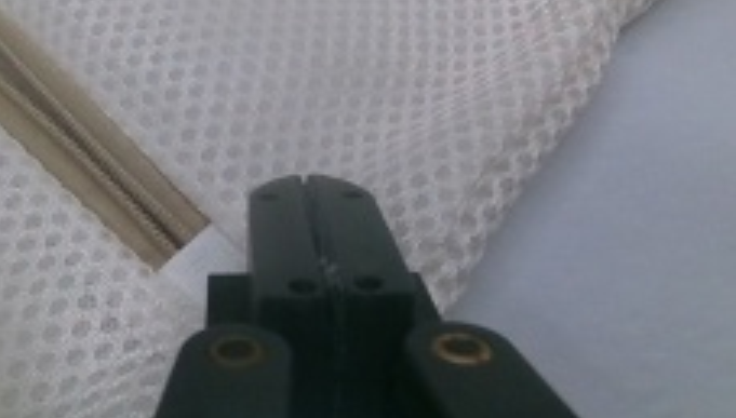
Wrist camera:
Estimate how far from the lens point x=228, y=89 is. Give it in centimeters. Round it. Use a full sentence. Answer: The distance between the lens and point x=228, y=89 is 11 centimeters.
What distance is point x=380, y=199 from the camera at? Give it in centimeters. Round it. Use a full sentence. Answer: The distance from the camera to point x=380, y=199 is 10 centimeters.
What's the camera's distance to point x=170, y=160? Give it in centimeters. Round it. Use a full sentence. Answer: Point x=170, y=160 appears at a camera distance of 10 centimeters.
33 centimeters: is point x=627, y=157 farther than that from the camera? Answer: No.
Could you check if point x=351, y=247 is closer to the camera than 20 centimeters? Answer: Yes.
